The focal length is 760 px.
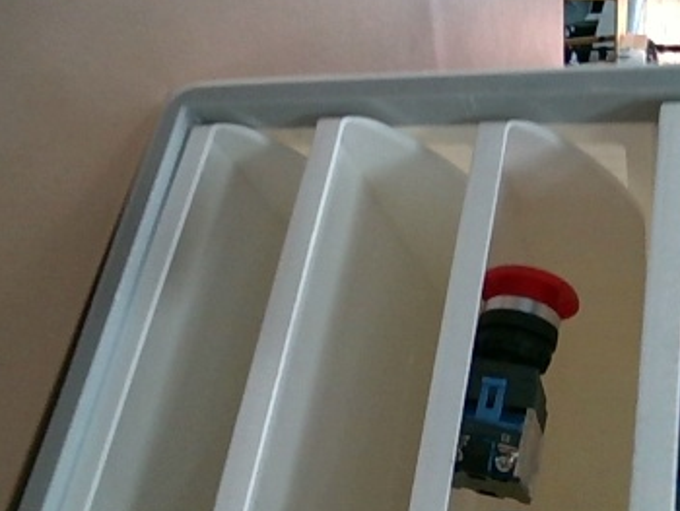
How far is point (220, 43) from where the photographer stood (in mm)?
384

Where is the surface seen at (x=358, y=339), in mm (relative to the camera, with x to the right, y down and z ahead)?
(8, 36, 322)

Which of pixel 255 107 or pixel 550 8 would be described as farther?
pixel 550 8

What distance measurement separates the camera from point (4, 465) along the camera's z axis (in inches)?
10.99

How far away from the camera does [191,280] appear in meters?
0.327

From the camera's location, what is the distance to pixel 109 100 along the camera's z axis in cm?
31.5

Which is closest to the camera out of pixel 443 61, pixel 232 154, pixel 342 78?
pixel 342 78

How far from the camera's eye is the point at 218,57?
1.256 feet

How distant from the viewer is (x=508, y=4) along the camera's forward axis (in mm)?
959

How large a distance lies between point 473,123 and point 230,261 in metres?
0.124

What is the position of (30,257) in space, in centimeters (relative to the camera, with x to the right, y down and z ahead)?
(-11.4, 0.1, 28.3)

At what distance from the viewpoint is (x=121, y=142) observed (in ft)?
1.060

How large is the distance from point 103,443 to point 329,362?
91 mm

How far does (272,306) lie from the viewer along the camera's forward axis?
0.286 meters

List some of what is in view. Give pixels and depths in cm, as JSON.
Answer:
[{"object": "red-capped button", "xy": [525, 374], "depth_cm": 24.8}]

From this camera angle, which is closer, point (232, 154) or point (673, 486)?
point (673, 486)

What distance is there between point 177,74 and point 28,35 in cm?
8.8

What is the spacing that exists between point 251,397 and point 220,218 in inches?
3.80
